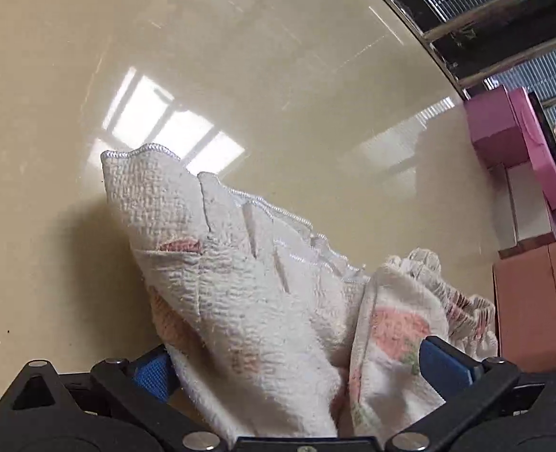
When the point at <175, 295> and the point at <113, 17> are compared by distance to the camera, the closer is the point at <175, 295>.
Between the glossy beige bench at pixel <34, 79> and the point at <435, 97>, the one that comes first in depth is the glossy beige bench at pixel <34, 79>.
From the viewpoint of this photo, the shorts at pixel <249, 299> is four inches away.
